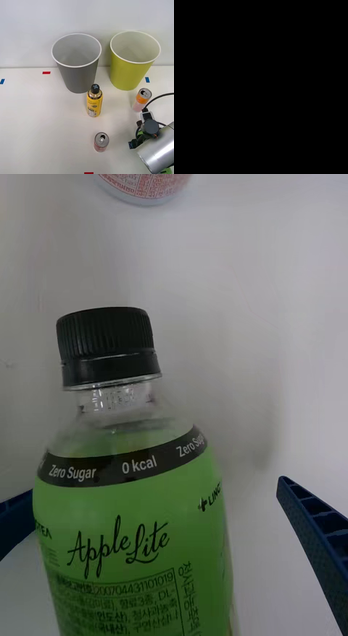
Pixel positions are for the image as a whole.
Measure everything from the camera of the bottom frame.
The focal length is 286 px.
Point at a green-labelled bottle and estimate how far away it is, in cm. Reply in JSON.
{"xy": [134, 535], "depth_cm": 7.0}
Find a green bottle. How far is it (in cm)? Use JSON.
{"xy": [131, 520], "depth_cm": 7.0}
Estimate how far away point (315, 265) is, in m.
0.16
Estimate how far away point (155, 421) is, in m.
0.08
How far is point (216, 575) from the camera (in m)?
0.08
